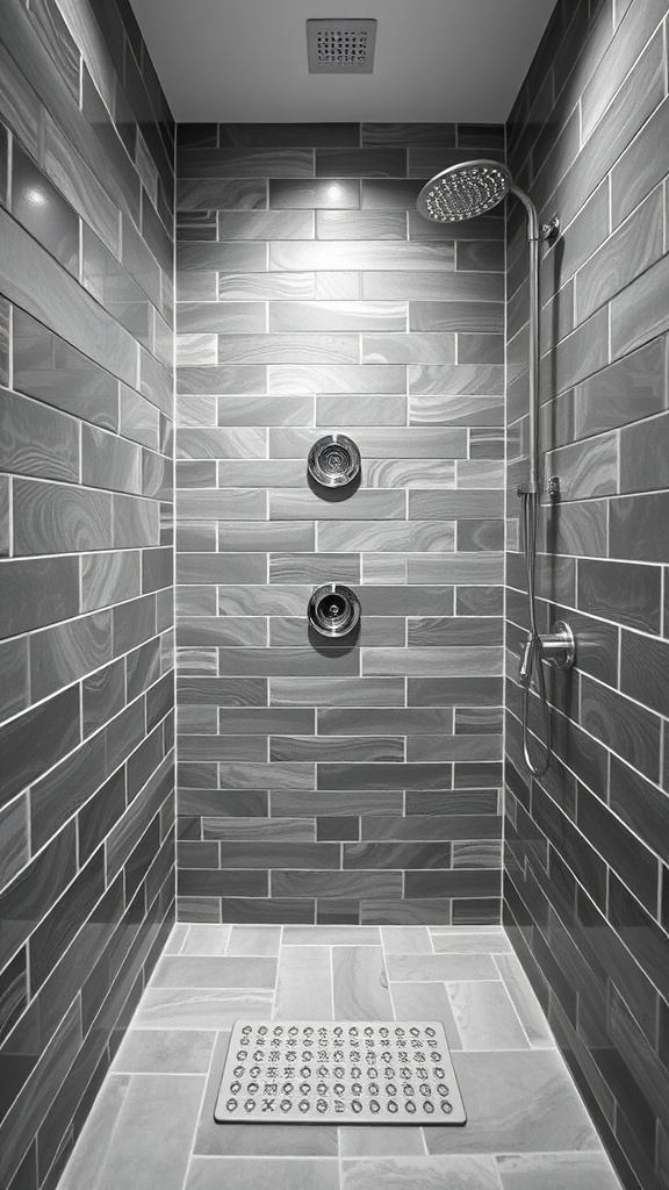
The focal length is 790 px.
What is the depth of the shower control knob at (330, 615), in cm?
247.1
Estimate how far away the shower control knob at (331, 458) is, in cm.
243.6
